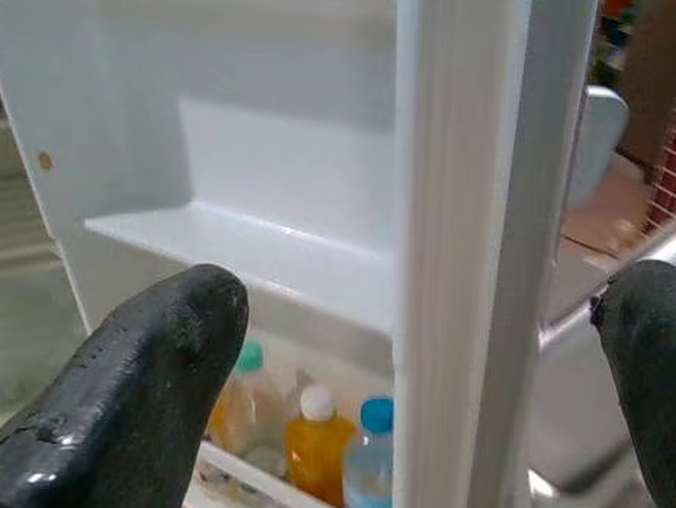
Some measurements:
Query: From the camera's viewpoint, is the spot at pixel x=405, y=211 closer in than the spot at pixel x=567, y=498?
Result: Yes.
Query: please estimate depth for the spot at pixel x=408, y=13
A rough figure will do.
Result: Around 0.24 m.
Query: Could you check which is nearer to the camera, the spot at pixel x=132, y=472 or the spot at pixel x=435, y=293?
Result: The spot at pixel x=132, y=472.
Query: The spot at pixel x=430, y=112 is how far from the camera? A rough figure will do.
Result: Around 0.26 m.
